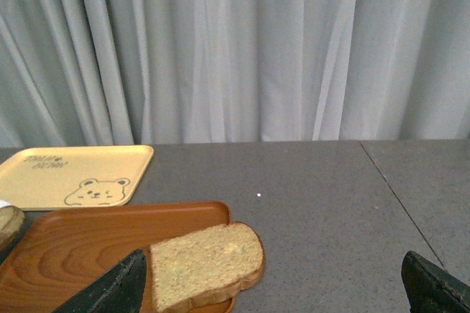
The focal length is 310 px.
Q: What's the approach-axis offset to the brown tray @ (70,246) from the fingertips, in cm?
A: 26.9 cm more.
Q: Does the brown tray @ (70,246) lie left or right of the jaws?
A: Hmm, left.
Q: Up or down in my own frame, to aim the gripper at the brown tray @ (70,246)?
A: Go down.
